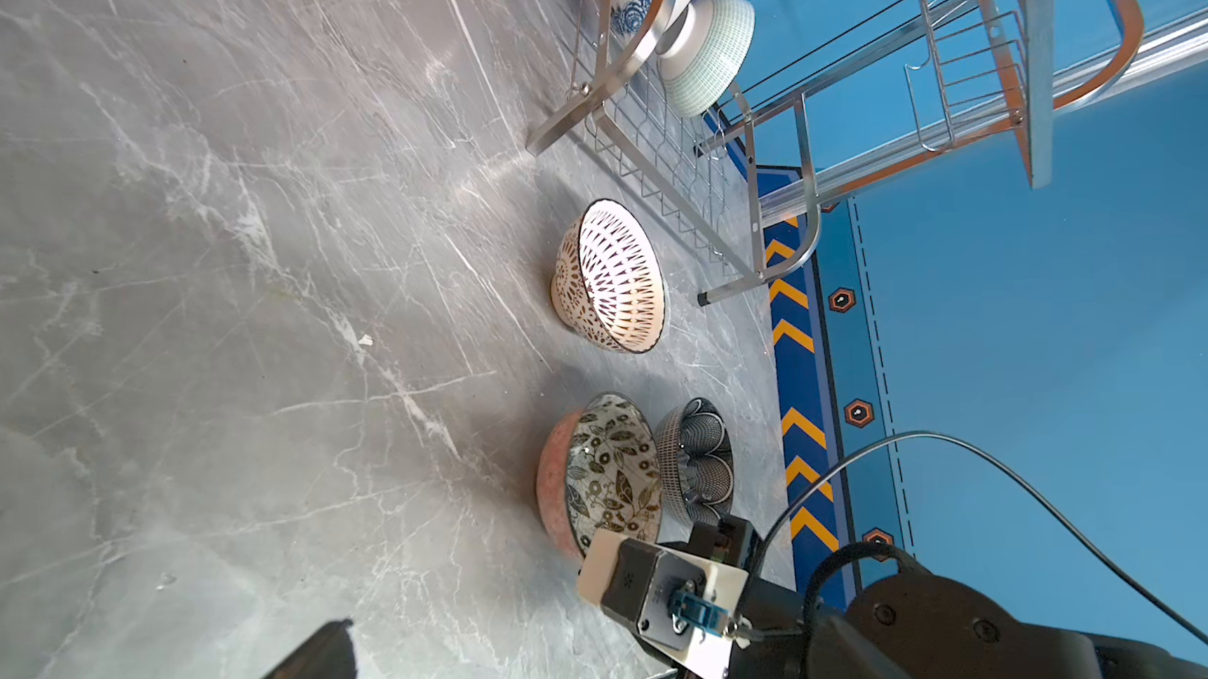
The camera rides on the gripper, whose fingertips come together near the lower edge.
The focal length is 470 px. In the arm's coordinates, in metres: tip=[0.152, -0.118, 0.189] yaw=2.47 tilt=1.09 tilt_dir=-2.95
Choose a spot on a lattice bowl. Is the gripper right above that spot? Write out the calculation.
Lattice bowl: pixel (608, 290)
Spot straight below the gripper: (267, 581)
Offset right in the picture ≈ 0.221 m
Offset up in the picture ≈ 0.201 m
Picture right, in the arm's axes = (cos(yaw), sin(yaw)) = (cos(2.47), sin(2.47)) = (-0.783, 0.622)
Picture up, in the arm's axes = (-sin(yaw), cos(yaw)) = (-0.622, -0.783)
Move = offset right · picture right + offset up · picture up = 0.221 · (-0.783, 0.622) + 0.201 · (-0.622, -0.783) = (-0.298, -0.020) m
Target = tip + move = (0.152, -0.118) + (-0.298, -0.020) = (-0.146, -0.138) m
Length of the move = √((-0.298)² + (-0.020)²) = 0.299 m
Lined up (within 0.02 m)? 0.299 ≥ 0.02, so no
